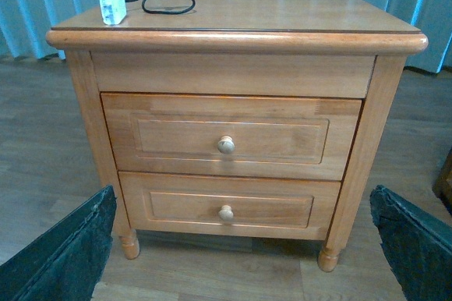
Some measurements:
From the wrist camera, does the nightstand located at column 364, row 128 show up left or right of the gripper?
right
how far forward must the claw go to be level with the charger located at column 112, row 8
13.2 in
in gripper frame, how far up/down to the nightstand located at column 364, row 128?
down 6.2 in
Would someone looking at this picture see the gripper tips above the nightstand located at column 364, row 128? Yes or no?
no
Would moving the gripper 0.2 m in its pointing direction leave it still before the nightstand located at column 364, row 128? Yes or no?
yes
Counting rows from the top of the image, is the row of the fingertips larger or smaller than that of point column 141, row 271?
smaller
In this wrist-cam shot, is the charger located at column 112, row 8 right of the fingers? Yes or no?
no
